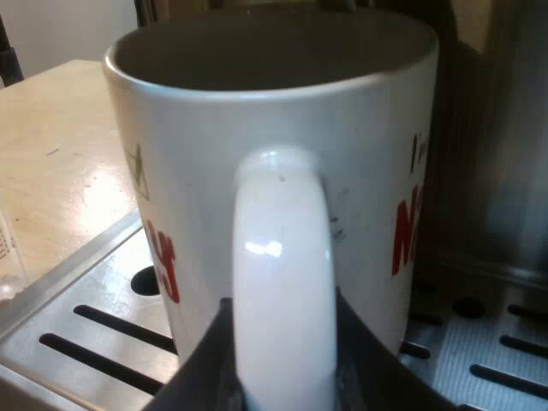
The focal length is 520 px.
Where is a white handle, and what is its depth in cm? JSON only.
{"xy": [282, 282], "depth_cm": 8.2}
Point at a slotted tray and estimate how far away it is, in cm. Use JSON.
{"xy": [86, 333], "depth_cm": 18.1}
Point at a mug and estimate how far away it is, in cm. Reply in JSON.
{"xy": [257, 110], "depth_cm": 10.2}
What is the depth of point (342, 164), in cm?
11.3
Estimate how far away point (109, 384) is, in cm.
16.3
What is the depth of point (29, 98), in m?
0.546
